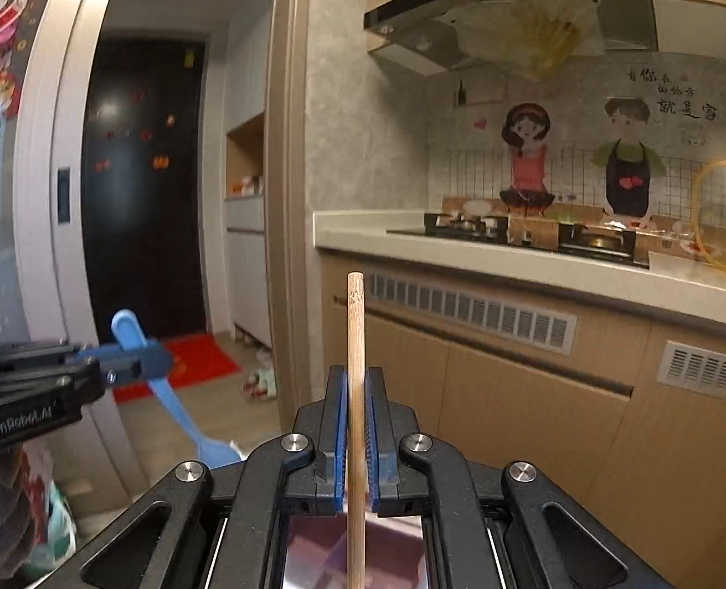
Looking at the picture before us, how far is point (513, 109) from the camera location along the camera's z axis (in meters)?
1.058

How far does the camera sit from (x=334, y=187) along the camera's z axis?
109.5 cm

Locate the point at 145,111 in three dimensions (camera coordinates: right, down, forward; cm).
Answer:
(-146.8, -123.9, 172.1)

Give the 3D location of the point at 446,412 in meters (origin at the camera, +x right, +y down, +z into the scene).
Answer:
(0.216, 0.307, 0.829)

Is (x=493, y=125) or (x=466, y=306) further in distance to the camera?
(x=493, y=125)

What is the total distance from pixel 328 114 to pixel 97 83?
188.0 cm

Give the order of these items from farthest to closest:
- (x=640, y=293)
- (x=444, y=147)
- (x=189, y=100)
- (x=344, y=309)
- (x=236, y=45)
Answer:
1. (x=189, y=100)
2. (x=236, y=45)
3. (x=444, y=147)
4. (x=344, y=309)
5. (x=640, y=293)

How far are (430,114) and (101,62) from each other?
2.207 meters

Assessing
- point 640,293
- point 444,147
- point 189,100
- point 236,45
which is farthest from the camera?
point 189,100

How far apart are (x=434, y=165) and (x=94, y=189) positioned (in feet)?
6.779

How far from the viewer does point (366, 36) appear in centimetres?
103.6

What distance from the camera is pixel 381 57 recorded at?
110.8 centimetres

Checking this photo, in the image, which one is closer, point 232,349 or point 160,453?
point 160,453

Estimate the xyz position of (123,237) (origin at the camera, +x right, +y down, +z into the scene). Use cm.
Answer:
(-158.8, -37.1, 184.1)

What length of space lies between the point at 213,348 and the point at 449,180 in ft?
5.878

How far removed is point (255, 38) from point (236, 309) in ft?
5.835

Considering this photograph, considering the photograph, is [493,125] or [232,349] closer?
[493,125]

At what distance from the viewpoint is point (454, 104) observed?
4.067 feet

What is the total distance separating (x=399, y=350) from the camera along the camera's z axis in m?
0.922

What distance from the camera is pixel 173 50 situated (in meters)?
1.687

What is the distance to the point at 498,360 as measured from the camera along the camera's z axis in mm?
699

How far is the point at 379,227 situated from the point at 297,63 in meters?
0.663

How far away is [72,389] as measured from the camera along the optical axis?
94mm
